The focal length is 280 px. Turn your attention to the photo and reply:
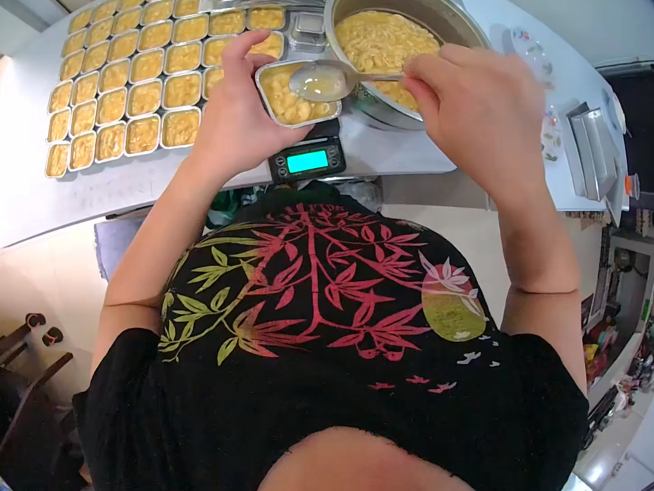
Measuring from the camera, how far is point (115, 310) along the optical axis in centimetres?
21.5

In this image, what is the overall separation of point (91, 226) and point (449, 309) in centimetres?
148.4

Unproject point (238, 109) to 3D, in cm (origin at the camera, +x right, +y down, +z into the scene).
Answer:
(-6.9, -10.9, 19.3)

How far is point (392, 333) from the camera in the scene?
16.7 cm

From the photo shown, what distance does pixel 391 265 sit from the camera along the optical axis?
19.7 centimetres

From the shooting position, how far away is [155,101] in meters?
0.381

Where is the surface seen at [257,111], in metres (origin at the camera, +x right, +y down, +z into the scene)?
(-0.055, -0.110, 0.203)

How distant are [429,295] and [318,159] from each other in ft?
1.109

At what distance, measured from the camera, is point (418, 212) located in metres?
1.232

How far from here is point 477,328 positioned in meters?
0.175

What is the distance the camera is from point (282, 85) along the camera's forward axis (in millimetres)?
237

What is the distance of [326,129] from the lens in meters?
0.448

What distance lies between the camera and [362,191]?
40.41 inches

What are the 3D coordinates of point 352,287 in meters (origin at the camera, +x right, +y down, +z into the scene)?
(0.017, 0.029, 0.187)
